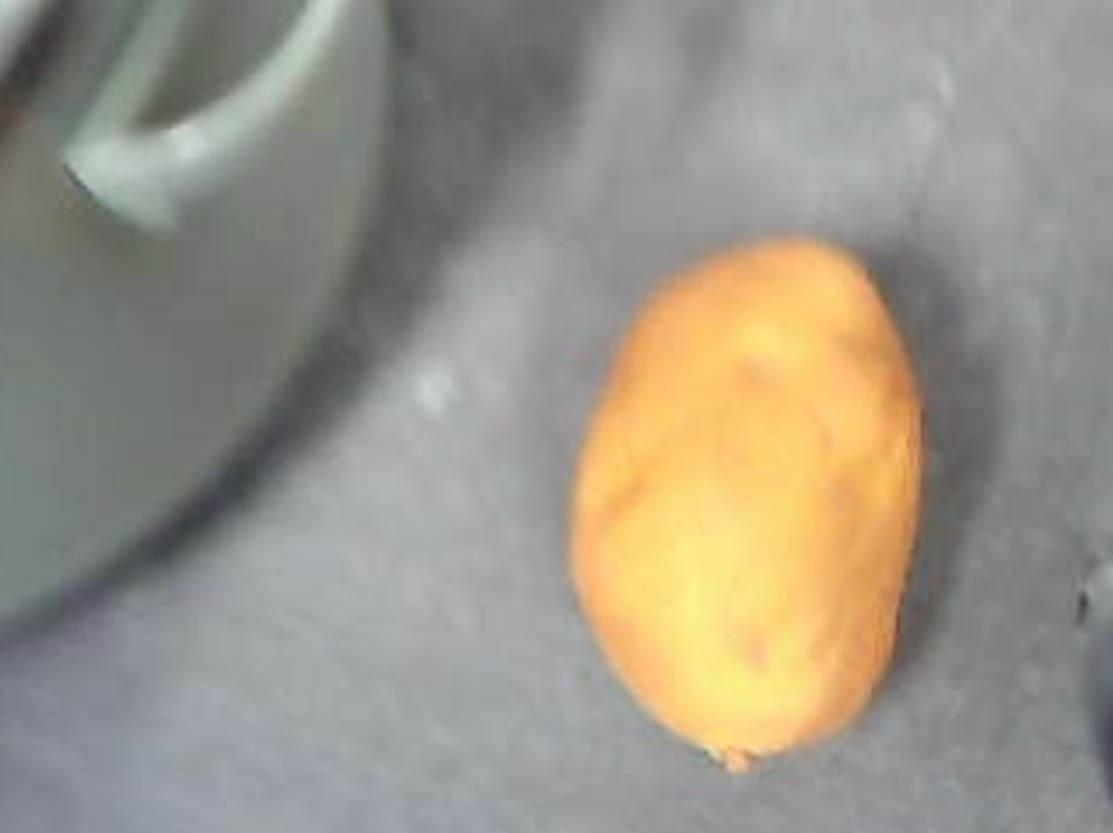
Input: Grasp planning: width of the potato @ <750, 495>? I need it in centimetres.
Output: About 6 cm.
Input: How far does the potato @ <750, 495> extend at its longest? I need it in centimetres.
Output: close to 9 cm
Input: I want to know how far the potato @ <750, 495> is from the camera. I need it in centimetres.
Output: Its depth is about 27 cm.
